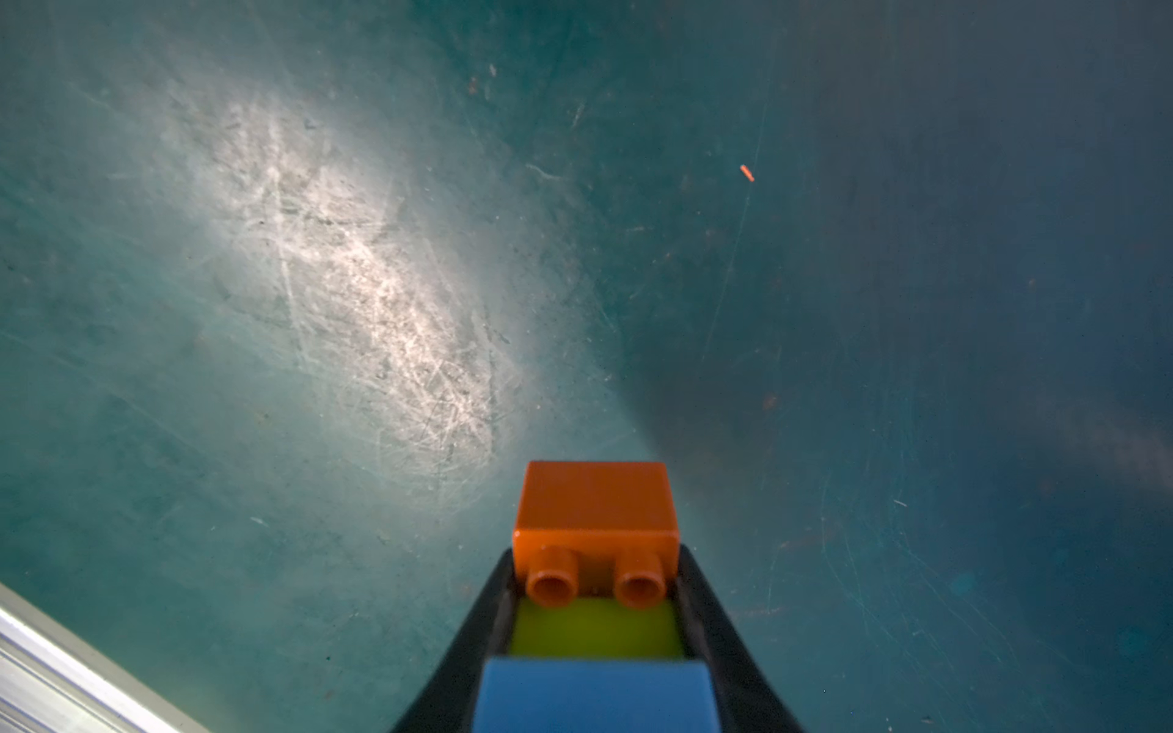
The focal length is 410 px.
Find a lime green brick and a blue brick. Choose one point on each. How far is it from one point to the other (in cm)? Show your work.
Lime green brick: at (597, 627), depth ≈ 7.7 cm
Blue brick: at (594, 694), depth ≈ 5.8 cm
Difference across the image ≈ 0.3 cm
Depth difference = 7.7 - 5.8 = 1.9 cm
Total distance = √(difference across the image² + depth difference²) = √(0.3² + 1.9²) = 1.9 cm
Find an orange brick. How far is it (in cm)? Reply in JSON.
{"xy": [597, 502], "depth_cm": 8.4}
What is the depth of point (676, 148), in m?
0.13
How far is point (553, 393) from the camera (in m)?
0.15
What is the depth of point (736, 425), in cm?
15.8
